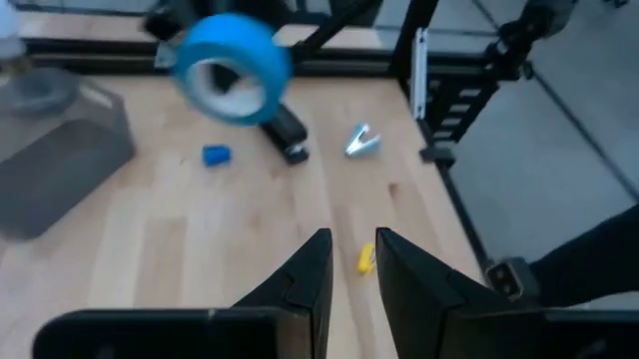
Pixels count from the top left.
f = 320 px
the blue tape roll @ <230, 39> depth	6.3 in
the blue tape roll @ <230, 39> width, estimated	2.3 in
